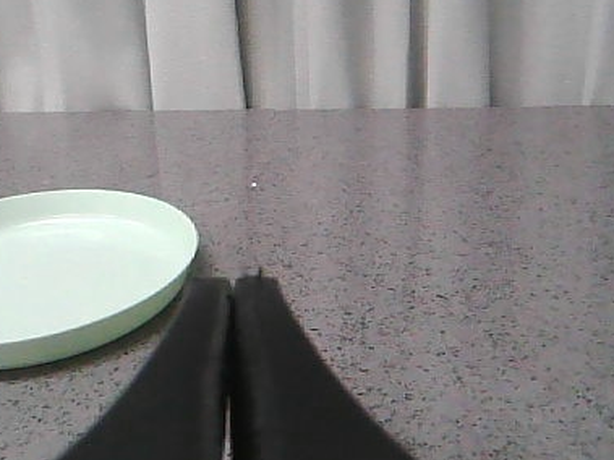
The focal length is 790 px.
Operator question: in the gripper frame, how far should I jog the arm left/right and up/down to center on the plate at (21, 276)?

Left: 117 mm; down: 171 mm.

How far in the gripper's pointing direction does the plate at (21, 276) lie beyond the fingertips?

Roughly 296 mm.

